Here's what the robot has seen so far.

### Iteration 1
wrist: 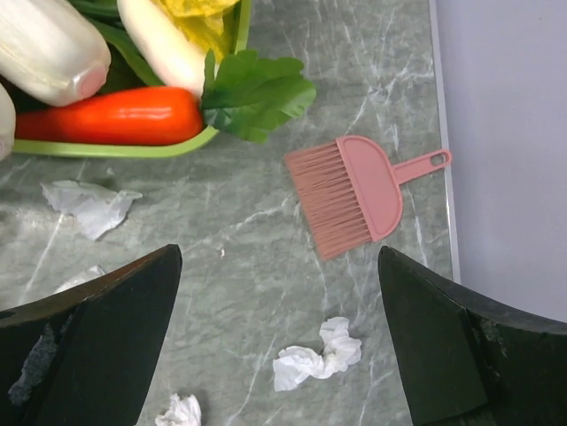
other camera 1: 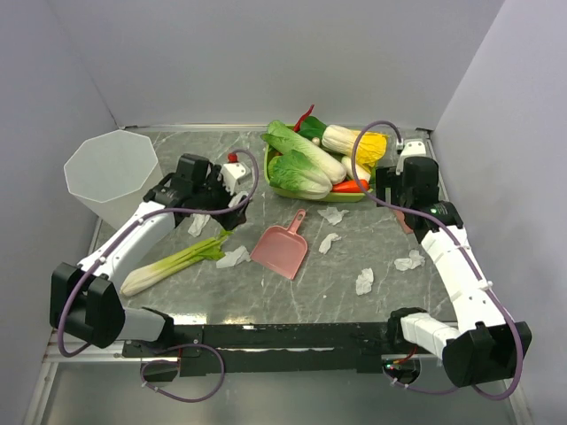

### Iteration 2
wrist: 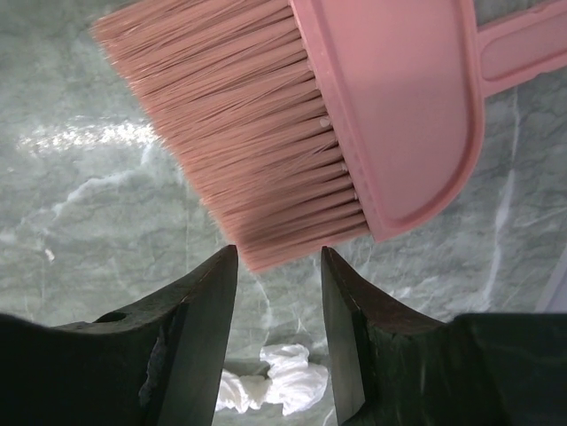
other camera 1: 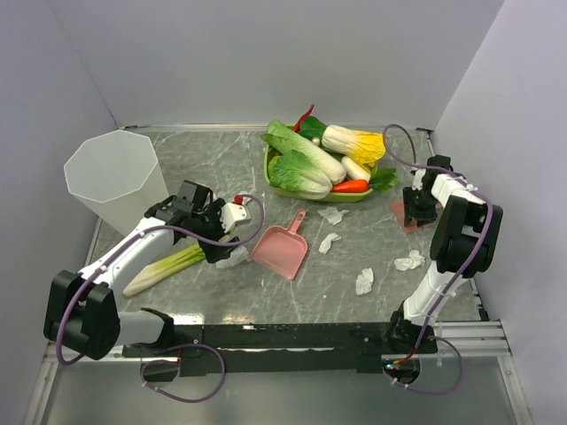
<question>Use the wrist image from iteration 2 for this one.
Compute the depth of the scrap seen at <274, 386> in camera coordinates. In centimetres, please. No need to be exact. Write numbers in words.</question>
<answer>Twenty-two centimetres.</answer>
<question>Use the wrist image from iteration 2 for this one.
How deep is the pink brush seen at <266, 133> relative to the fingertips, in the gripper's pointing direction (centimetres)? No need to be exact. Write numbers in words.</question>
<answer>Two centimetres.</answer>
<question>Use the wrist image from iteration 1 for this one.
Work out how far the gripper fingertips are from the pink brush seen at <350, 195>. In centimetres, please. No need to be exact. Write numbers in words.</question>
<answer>Twenty-four centimetres.</answer>
